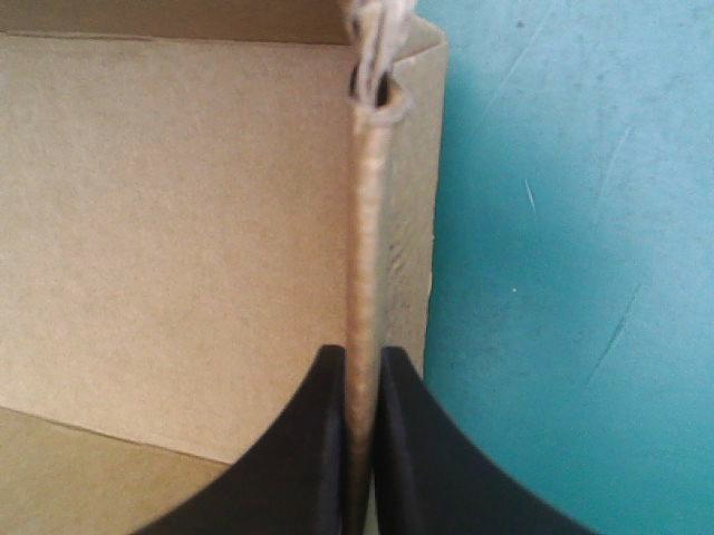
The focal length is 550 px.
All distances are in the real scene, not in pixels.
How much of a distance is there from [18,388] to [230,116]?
0.577 feet

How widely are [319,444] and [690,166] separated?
152 millimetres

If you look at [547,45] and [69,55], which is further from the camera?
[69,55]

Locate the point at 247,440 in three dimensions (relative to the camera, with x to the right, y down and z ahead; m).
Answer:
(-0.045, 0.084, 0.232)

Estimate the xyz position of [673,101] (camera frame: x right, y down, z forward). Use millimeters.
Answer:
(98, -43, 171)

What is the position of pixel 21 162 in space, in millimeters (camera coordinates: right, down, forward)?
(-141, -33, 235)

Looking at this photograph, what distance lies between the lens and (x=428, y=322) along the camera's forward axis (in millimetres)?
206

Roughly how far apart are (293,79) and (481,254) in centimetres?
9.0

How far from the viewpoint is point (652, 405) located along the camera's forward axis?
0.188 m

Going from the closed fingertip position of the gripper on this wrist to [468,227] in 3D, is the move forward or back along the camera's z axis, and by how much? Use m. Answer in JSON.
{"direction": "forward", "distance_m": 0.073}

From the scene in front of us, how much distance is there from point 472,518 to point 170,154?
0.183 meters

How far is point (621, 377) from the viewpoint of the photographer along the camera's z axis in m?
0.189

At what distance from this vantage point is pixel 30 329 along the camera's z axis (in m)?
0.254

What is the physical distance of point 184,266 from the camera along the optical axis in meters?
0.221

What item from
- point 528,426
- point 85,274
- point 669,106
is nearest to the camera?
point 669,106

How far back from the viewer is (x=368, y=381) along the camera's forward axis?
99mm

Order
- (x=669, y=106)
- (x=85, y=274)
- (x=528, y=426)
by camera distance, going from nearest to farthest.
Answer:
(x=669, y=106), (x=528, y=426), (x=85, y=274)

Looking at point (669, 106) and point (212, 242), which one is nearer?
point (669, 106)

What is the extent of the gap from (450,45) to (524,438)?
0.143 metres

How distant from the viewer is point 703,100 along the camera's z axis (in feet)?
0.554

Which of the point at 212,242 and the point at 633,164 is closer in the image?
the point at 633,164

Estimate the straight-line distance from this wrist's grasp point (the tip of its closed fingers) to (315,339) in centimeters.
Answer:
9.1

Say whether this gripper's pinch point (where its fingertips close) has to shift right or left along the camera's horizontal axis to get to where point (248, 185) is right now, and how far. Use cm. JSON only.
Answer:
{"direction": "left", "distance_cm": 4.1}

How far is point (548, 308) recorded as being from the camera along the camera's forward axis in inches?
7.58

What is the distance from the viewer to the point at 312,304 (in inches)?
8.20

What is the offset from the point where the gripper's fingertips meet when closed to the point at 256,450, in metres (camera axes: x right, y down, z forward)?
(-0.016, -0.002, -0.043)

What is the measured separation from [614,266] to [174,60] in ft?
0.556
